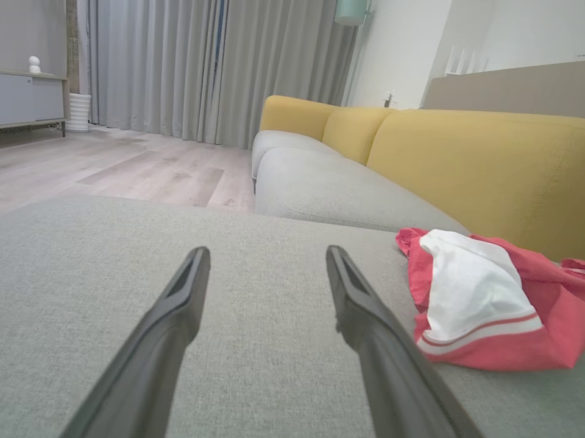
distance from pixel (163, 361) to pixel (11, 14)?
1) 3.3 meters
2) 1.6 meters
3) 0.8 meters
1)
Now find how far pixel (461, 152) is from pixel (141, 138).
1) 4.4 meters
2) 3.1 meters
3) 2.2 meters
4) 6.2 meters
2)
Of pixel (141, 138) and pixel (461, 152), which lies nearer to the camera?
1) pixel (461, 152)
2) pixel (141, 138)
1)
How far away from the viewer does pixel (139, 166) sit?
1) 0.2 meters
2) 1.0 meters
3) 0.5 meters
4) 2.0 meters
4)
